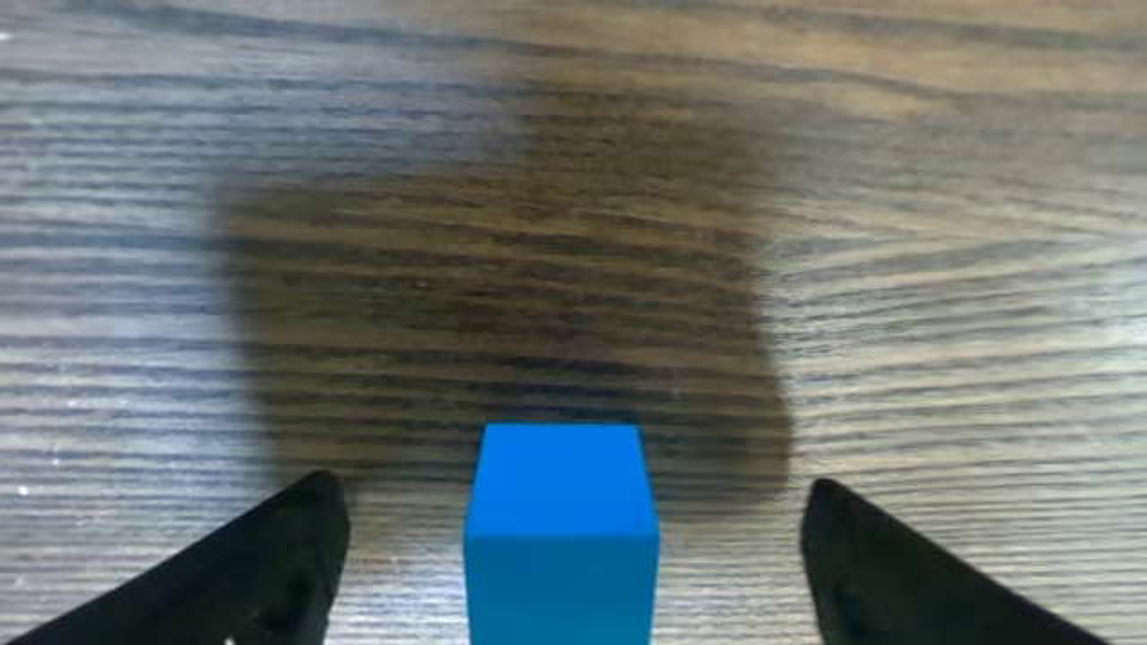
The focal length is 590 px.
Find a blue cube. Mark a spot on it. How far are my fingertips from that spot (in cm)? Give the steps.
Where the fingertips would meet: pixel (572, 509), depth ~ 9.9 cm
Blue cube: pixel (563, 536), depth ~ 7.4 cm
Forward = object depth - fingertip depth = 7.4 - 9.9 = -2.5 cm
Right of the fingertips ~ -0.1 cm
Down from the fingertips ~ -0.4 cm
Straight-line distance = sqrt(forward**2 + right**2 + down**2) = sqrt((-2.5)**2 + (-0.1)**2 + (-0.4)**2) = 2.5 cm
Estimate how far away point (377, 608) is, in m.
0.087
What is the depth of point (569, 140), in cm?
8.2
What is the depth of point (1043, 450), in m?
0.104
